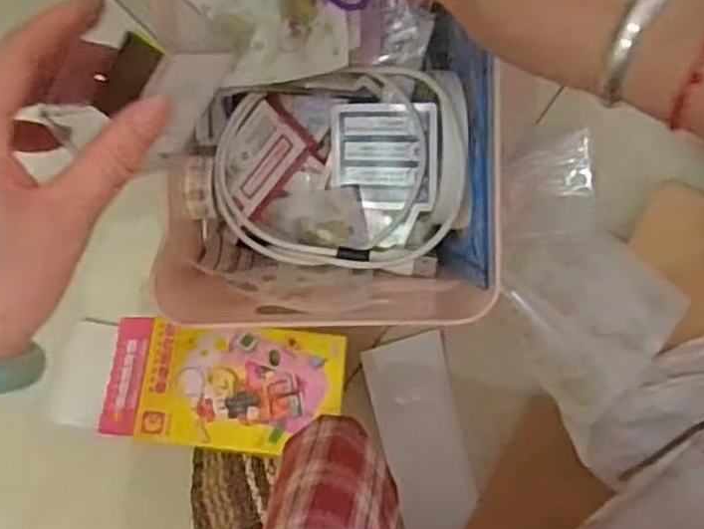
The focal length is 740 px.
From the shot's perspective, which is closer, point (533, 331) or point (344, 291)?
point (344, 291)

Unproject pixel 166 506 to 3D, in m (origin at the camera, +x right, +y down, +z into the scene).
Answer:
(-0.120, 0.155, 0.482)

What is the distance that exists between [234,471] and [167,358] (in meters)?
0.10

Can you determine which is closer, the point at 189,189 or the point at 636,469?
the point at 189,189

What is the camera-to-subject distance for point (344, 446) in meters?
0.33

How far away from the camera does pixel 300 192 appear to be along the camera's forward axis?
0.42 metres

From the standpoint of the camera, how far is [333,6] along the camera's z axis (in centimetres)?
34.9

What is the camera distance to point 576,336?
433 mm

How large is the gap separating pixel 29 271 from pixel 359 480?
155mm

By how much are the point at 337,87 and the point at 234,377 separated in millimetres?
173

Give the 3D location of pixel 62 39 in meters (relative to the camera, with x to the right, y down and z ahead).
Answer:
(-0.110, -0.085, 0.266)

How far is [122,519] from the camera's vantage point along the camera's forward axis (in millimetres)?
486

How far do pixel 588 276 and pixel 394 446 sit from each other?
160mm

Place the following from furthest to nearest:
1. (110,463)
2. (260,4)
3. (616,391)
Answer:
(110,463) > (616,391) > (260,4)

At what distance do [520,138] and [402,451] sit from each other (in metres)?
0.21

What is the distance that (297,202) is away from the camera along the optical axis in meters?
0.42

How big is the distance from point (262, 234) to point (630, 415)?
0.23 metres

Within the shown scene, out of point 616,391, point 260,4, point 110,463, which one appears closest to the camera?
point 260,4

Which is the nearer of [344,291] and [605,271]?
[344,291]

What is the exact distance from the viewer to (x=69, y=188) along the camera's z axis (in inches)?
9.94

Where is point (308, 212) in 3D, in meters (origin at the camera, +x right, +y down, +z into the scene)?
(-0.025, -0.030, 0.421)

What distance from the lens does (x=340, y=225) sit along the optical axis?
0.42 m

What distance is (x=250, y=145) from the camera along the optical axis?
40.3 centimetres
